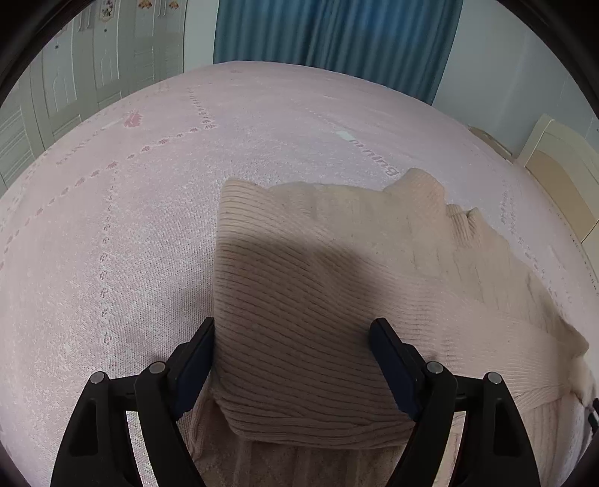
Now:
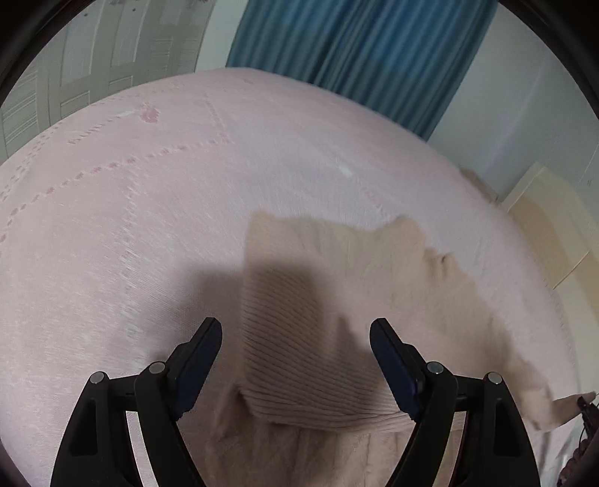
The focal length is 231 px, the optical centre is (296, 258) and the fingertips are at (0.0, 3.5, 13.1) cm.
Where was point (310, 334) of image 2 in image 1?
[302, 321]
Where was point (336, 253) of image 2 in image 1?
[338, 218]
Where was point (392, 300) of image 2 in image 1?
[415, 267]
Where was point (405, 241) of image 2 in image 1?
[421, 197]
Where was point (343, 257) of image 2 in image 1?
[347, 222]
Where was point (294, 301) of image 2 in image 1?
[278, 280]
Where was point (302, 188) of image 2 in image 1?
[295, 157]
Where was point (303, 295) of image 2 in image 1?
[292, 272]
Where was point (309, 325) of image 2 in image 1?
[301, 310]
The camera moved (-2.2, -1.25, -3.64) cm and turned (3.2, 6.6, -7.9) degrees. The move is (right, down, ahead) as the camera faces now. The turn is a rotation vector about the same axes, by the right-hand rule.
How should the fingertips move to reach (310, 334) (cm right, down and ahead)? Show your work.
Match in image 1: (302, 321)
Lens distortion: small
Without the rotation = (302, 321) rotated by (-3.2, -6.6, 7.9) degrees = (265, 334)
Parallax in x = 265 − 310 = -45 px
Pixels from centre = 265 − 296 = -31 px
Depth = (focal length × move right − pixels from centre × move ahead) / parallax = (231 × (-2.2) − (-31) × (-3.64)) / (-45) = (-508.2 − 112.84) / (-45) = -621.04 / (-45) = 13.8 cm
Right of the camera ≈ 0.9 cm
Down from the camera ≈ 4.7 cm
From the fingertips = (right, down, depth) − fingertips = (0.9, 4.7, 13.8) − (0.0, 3.5, 13.1) = (0.9, 1.2, 0.7) cm
Would the fingertips close on that exact spot? maybe
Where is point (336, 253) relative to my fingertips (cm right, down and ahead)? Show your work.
Match in image 1: (338, 218)
Lens distortion: small
Without the rotation = (338, 218) rotated by (-3.2, -6.6, 7.9) degrees = (315, 236)
Parallax in x = 315 − 336 = -21 px
Pixels from centre = 315 − 296 = 19 px
Depth = (focal length × move right − pixels from centre × move ahead) / parallax = (231 × (-2.2) − 19 × (-3.64)) / (-21) = (-508.2 − (-69.16)) / (-21) = -439.04 / (-21) = 20.9 cm
Right of the camera = (x − centre x) × depth / focal length = (336 − 296) × 20.9 / 231 = 3.6 cm
Down from the camera = (y − centre y) × depth / focal length = (253 − 258) × 20.9 / 231 = -0.5 cm
From the fingertips = (right, down, depth) − fingertips = (3.6, -0.5, 20.9) − (0.0, 3.5, 13.1) = (3.6, -4.0, 7.8) cm
Would the fingertips close on that exact spot? no
